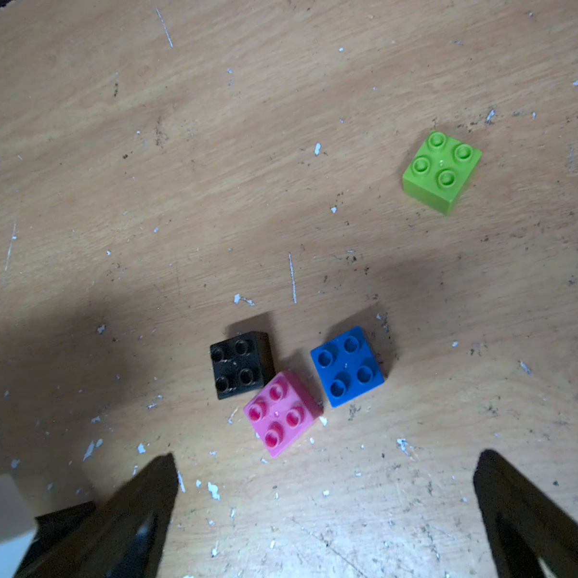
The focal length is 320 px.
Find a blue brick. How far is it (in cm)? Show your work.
Position in the image: (348, 364)
Edge pixels: (320, 380), (374, 353)
Apparent size = sqrt((374 - 320)^2 + (380 - 353)^2) = 60 px
Physical size ≈ 3.2 cm
Depth = focal length * physical size / apparent size = 320 * 3.2 / 60 = 17.1 cm
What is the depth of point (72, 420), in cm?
24.2
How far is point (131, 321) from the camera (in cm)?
24.4
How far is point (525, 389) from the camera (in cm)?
16.7
